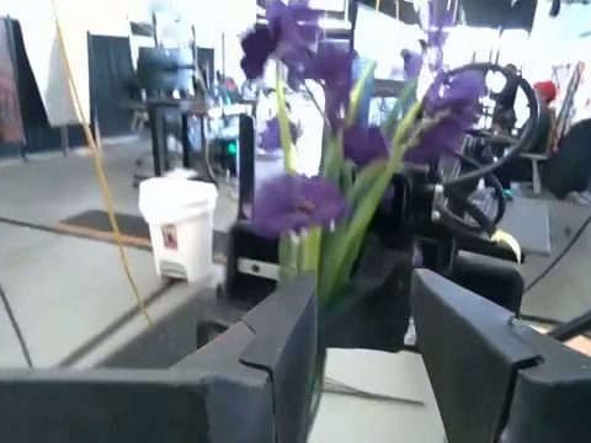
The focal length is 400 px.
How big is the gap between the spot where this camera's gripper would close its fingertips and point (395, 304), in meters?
0.11

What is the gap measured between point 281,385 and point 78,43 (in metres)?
5.73

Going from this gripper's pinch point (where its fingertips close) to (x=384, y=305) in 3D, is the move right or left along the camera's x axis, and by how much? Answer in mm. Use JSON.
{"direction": "right", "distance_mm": 29}

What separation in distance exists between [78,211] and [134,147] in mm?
2100

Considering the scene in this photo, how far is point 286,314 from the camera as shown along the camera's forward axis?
0.255ft

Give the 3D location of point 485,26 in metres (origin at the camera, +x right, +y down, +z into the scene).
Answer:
(2.170, -2.226, 4.370)

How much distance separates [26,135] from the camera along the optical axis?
497.7 cm

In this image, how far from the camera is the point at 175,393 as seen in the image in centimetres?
3.5

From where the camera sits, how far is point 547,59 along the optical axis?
4429 mm

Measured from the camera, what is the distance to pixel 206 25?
4547 mm

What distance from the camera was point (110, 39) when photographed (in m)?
5.03

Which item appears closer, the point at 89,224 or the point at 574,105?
the point at 89,224

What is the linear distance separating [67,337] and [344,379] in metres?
2.04

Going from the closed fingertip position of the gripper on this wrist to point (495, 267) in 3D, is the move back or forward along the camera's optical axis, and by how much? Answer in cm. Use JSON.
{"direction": "forward", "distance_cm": 9.9}

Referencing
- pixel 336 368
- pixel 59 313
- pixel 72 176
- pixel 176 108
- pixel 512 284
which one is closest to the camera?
pixel 512 284

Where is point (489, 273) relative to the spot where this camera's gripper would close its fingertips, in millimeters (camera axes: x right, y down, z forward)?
(86, 8, 100)

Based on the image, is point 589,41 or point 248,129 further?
point 589,41

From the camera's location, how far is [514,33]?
172.32 inches

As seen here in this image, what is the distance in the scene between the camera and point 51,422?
37 millimetres

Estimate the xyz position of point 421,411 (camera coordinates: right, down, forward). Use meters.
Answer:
(0.199, 0.299, 0.606)

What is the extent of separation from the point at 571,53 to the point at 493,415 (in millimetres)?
5703

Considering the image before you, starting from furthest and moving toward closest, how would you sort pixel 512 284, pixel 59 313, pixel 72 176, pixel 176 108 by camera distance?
pixel 72 176 > pixel 176 108 > pixel 59 313 > pixel 512 284

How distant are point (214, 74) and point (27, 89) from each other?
2279 millimetres

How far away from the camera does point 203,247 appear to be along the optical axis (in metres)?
2.71

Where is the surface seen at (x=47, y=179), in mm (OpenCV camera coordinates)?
(-2834, -486, 4799)

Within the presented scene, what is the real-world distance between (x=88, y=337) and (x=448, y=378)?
2492 millimetres
